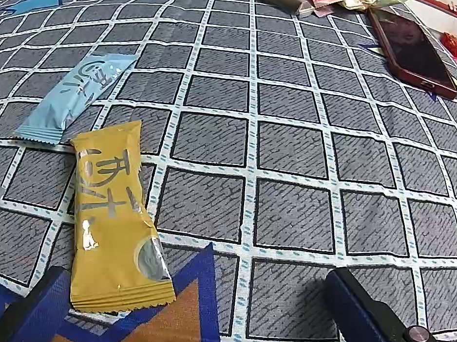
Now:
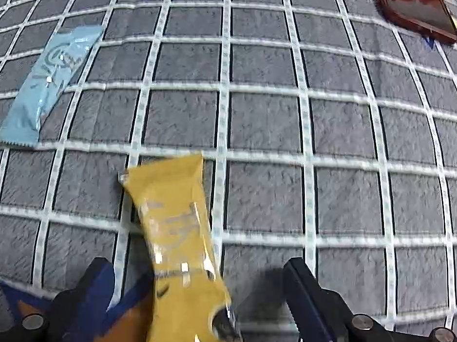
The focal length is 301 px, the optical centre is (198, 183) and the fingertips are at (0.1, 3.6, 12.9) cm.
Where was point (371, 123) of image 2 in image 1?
[387, 157]
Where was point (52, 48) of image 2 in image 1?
[86, 64]
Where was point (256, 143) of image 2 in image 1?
[284, 167]
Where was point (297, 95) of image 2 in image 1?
[321, 129]
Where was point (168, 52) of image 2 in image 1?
[199, 84]
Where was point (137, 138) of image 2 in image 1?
[166, 152]
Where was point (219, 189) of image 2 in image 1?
[249, 205]
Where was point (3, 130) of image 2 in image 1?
[23, 128]
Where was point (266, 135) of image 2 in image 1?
[294, 161]
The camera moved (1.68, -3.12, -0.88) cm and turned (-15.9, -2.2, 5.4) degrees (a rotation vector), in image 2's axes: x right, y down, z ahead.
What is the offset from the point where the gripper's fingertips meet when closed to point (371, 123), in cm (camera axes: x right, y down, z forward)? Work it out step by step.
Match in image 1: (387, 157)
Lens distortion: noticeable, but triangulation still works here
Corrected for the turn = (387, 157) rotated by (15.9, 2.2, -5.4) degrees = (411, 46)
Parallax in y = 46 − 123 = -77 px
Pixels from centre = 46 − 183 = -137 px
Depth = (focal length × move down − pixels from centre × move ahead) / parallax = (301 × (-3.12) − (-137) × (-0.88)) / (-77) = (-939.12 − 120.56) / (-77) = -1059.68 / (-77) = 13.8 cm
Right of the camera ≈ 9.2 cm
Down from the camera ≈ -3.2 cm
From the fingertips = (right, down, depth) − fingertips = (9.2, -3.2, 13.8) − (0.1, 3.6, 12.9) = (9.1, -6.8, 0.9) cm
Would closing now pinch that exact spot? no
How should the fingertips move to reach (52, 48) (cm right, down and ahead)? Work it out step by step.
Match in image 1: (86, 64)
Lens distortion: too large to triangulate
Depth by eye ≈ 15.9 cm
Right of the camera ≈ -9.1 cm
Down from the camera ≈ -8.5 cm
From the fingertips = (right, down, depth) − fingertips = (-9.1, -8.5, 15.9) − (0.1, 3.6, 12.9) = (-9.2, -12.1, 3.0) cm
Would closing now pinch that exact spot? no
